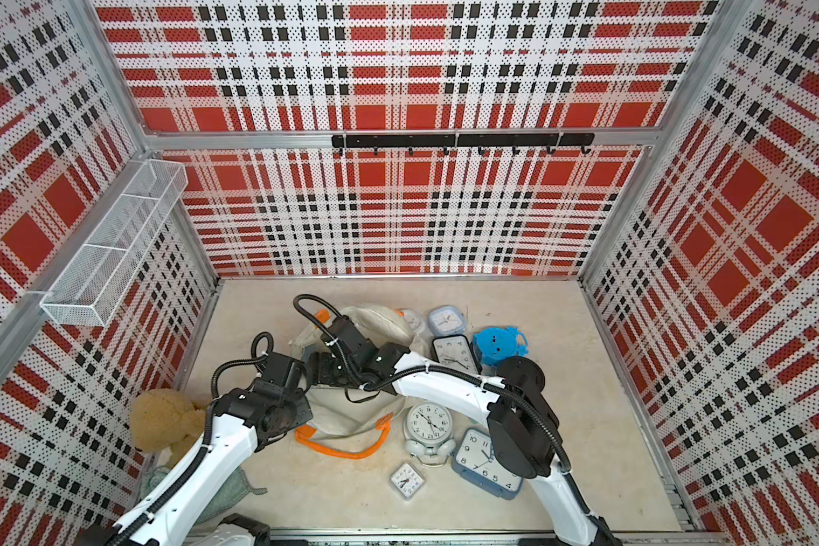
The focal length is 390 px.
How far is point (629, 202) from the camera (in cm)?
102.4
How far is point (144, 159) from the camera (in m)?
0.885
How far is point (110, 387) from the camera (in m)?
0.817
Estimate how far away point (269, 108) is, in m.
0.870
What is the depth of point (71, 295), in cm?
67.5
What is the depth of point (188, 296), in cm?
115.2
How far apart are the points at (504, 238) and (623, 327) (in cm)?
41.3
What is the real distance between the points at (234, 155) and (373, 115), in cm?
34.9
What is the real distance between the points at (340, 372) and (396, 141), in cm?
53.5
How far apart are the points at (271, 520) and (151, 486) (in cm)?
26.1
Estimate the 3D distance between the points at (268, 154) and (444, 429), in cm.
77.2
